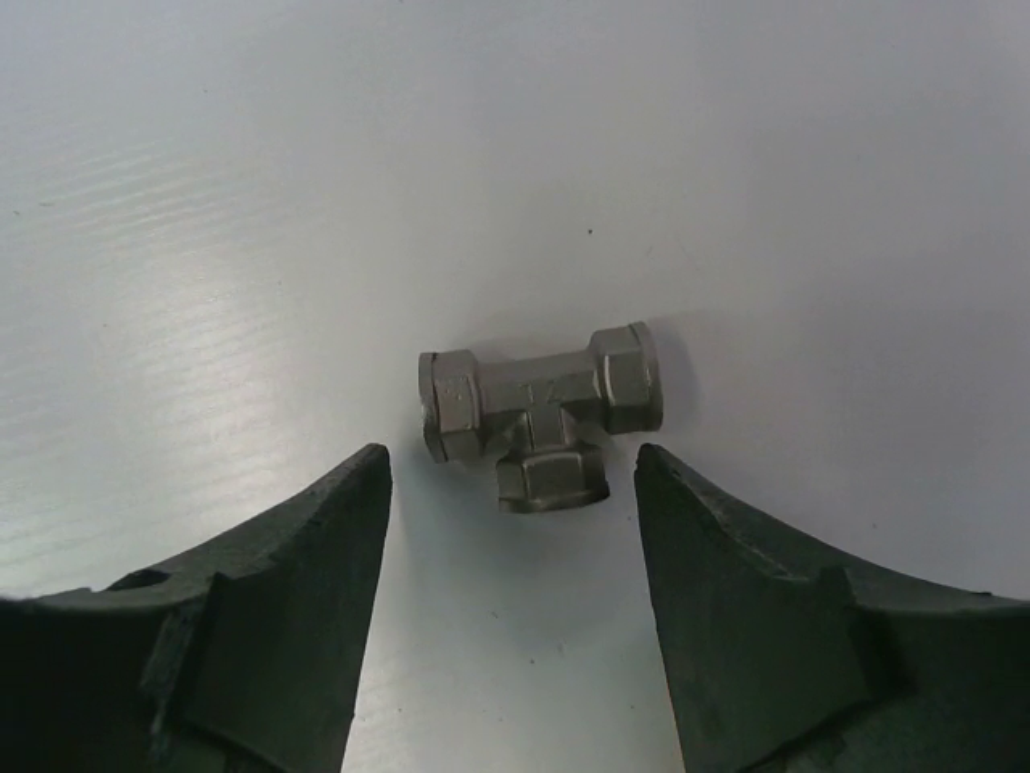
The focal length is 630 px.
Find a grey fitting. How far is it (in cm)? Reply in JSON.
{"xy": [531, 403], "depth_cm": 14.3}
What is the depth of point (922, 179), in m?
0.166
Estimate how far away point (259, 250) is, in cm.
16.3
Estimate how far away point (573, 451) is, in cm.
14.2
